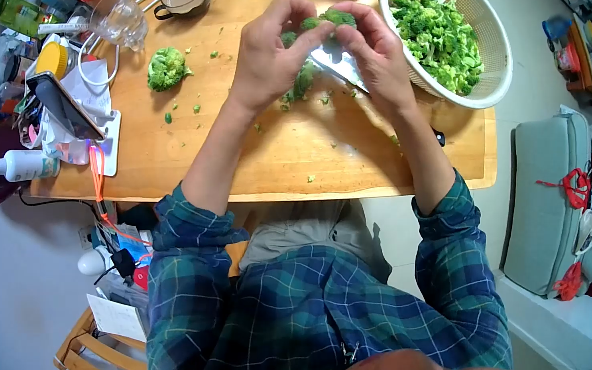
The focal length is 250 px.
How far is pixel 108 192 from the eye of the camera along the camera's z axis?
0.332 meters

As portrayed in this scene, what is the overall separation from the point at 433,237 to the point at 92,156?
55.9 cm

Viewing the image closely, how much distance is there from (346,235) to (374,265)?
10.0 centimetres

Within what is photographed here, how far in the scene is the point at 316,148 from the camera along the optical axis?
33.9 centimetres

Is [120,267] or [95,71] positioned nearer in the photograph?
[95,71]

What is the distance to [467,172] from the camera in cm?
35.3

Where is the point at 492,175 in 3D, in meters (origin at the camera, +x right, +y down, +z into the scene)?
(0.372, -0.012, 0.357)

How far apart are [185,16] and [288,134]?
266 mm

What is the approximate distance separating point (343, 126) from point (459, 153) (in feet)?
0.693

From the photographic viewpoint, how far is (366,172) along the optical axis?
34.4 cm

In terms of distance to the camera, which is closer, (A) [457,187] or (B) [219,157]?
(B) [219,157]

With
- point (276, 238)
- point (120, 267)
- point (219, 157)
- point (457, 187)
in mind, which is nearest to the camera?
point (219, 157)

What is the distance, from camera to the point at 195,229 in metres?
0.281

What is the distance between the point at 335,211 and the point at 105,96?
50.6 cm

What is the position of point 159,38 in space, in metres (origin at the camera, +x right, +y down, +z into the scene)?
(-0.225, -0.237, 0.305)

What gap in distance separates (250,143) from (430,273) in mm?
329

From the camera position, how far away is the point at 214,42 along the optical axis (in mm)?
314

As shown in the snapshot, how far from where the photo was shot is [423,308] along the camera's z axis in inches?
10.49

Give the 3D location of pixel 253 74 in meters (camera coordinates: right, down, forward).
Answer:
(-0.037, -0.096, 0.197)

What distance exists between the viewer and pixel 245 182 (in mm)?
343

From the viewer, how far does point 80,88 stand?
0.861 feet

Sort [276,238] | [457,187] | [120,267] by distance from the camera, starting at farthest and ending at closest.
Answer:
1. [120,267]
2. [276,238]
3. [457,187]
